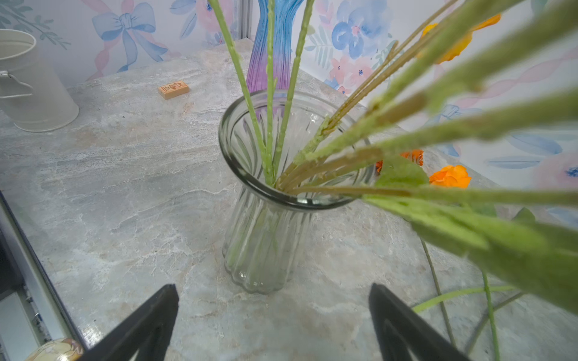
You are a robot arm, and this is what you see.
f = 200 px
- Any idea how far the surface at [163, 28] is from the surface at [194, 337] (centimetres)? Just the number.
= 71.0
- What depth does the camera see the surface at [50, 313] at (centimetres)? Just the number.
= 22.3
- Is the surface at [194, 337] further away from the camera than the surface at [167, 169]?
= no
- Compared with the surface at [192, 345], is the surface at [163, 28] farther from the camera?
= yes
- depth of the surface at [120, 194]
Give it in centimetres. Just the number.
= 31.8
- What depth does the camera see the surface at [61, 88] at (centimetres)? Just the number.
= 36.5
